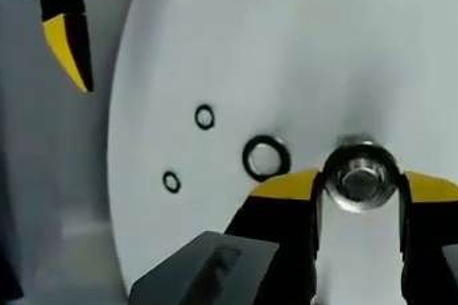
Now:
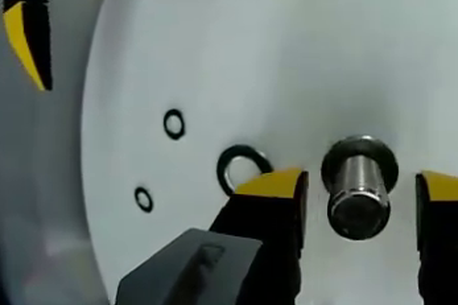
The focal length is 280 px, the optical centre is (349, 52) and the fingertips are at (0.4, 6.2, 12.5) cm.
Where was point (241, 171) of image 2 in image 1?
[263, 157]
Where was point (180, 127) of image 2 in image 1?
[210, 120]
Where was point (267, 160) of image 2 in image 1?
[285, 148]
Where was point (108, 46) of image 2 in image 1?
[137, 47]
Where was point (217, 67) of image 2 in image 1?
[243, 71]
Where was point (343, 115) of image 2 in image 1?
[351, 112]
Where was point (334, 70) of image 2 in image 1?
[344, 77]
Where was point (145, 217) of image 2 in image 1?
[172, 198]
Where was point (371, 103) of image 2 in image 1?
[373, 104]
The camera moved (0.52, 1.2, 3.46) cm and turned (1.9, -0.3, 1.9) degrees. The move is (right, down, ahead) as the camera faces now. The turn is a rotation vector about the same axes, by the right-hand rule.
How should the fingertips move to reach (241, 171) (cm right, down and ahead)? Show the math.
In image 1: (263, 157)
Lens distortion: too large to triangulate
Depth ≈ 13.7 cm
Right of the camera ≈ -6.0 cm
Down from the camera ≈ 6.6 cm
From the fingertips = (right, down, depth) - fingertips = (-6.0, 6.6, 13.7) - (0.4, 6.2, 12.5) = (-6.4, 0.4, 1.2) cm
Between the fingers? no
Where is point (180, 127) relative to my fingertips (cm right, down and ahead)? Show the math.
In image 1: (210, 120)
Lens distortion: too large to triangulate
Depth ≈ 14.3 cm
Right of the camera ≈ -10.3 cm
Down from the camera ≈ 4.5 cm
From the fingertips = (right, down, depth) - fingertips = (-10.3, 4.5, 14.3) - (0.4, 6.2, 12.5) = (-10.7, -1.7, 1.8) cm
Between the fingers? no
